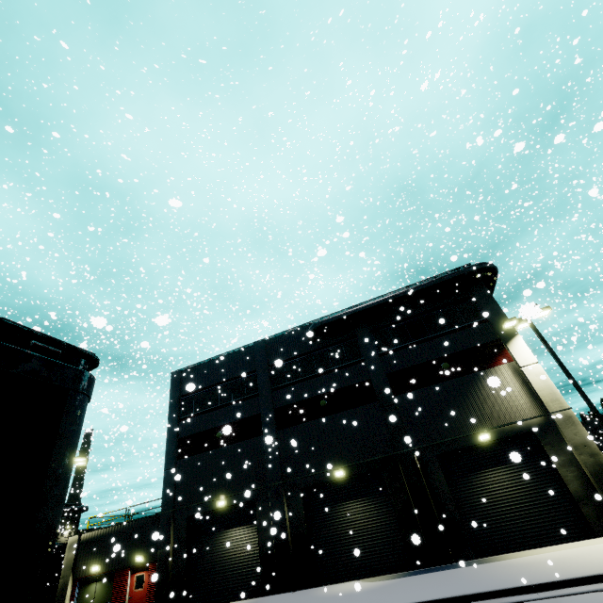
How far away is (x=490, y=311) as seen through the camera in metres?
18.8

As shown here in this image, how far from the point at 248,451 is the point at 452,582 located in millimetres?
12873

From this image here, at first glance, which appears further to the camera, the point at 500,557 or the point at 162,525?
the point at 162,525

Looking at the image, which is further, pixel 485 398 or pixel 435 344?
pixel 435 344

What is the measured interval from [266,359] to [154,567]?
14329 millimetres

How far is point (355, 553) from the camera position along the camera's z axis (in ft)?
27.7

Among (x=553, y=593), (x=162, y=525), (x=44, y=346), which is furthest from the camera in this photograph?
(x=162, y=525)

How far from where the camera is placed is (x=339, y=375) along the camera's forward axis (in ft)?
67.3

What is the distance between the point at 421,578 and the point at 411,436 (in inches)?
242

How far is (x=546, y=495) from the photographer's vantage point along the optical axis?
14.3m

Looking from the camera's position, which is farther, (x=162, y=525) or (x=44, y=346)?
(x=162, y=525)

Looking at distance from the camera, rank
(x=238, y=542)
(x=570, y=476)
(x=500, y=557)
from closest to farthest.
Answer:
1. (x=500, y=557)
2. (x=570, y=476)
3. (x=238, y=542)

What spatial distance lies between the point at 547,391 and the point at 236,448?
18.8m

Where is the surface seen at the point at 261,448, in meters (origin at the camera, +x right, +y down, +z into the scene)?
(-2.65, 9.71, 19.98)

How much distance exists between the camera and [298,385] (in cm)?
2123

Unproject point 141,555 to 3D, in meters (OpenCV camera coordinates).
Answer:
(-10.20, 16.21, 19.25)

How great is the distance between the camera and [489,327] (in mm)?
18562

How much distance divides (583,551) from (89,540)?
28.3m

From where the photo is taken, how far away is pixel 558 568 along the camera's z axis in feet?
33.2

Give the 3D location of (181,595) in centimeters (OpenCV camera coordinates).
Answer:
(-694, 1700, 1741)

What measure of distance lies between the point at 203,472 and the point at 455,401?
55.5 ft

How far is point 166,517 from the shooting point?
1977 cm

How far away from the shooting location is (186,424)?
23.0 meters
